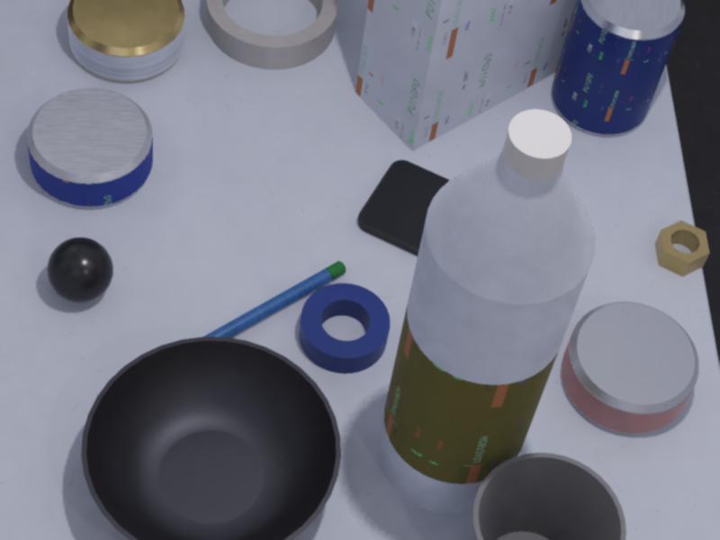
Estimate how far from the lens the bowl at pixel (211,444) is. Roughly is fine.
Around 96 cm

Estimate how far from the lens the can at pixel (126,36) is. Roughly is fine.
Around 110 cm

Estimate how far from the lens the surface at (244,341) is. Roughly is fine.
Around 96 cm

Estimate how far from the lens the surface at (261,45) is. Roughly is fine.
Around 113 cm

Estimate how far from the lens the surface at (613,123) is. Roughly is fine.
Around 113 cm

